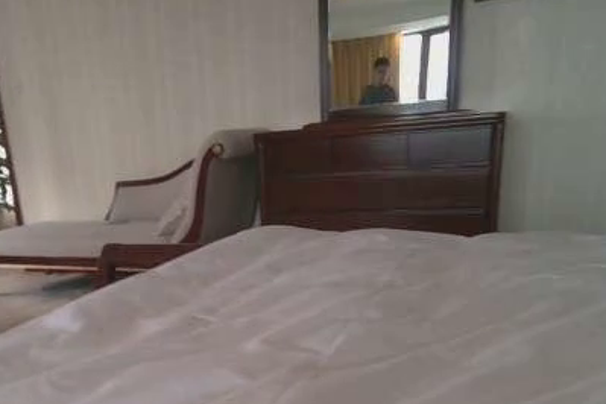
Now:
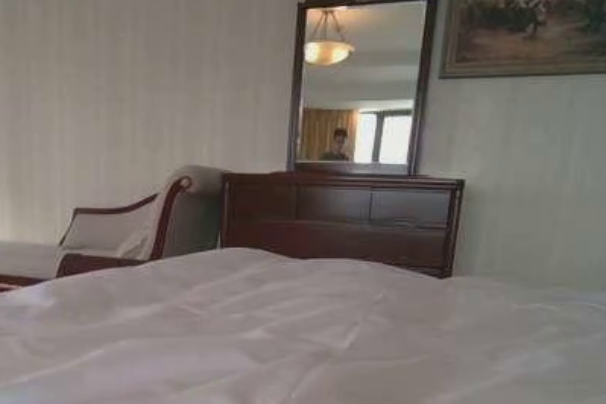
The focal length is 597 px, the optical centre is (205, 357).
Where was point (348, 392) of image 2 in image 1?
out of view
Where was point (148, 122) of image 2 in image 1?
[177, 86]
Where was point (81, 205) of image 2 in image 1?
[122, 178]
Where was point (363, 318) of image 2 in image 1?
[358, 313]
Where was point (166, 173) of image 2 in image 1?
[200, 138]
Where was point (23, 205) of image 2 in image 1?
[67, 184]
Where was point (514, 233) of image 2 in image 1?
[567, 158]
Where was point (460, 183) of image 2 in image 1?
[501, 115]
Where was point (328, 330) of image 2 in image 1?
[322, 332]
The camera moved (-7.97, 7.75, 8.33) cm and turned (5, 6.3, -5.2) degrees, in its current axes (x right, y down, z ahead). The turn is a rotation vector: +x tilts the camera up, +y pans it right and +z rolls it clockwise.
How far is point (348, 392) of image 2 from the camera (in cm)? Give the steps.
Match in image 1: out of view, so can't triangulate
Depth by eye ≈ 49.2 cm
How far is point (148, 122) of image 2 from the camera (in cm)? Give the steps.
Match in image 1: (177, 86)
Lens distortion: small
Without the rotation = (177, 86) rotated by (-5, -6.3, 5.2) degrees = (135, 140)
Disparity in y = 140 − 122 = 18 px
Pixels from centre = 140 − 357 = -217 px
Depth = (focal length × move down − pixels from centre × move ahead) / disparity = (597 × 7.75 − (-217) × 8.33) / 18 = (4626.75 − (-1807.61)) / 18 = 6434.36 / 18 = 357.5 cm
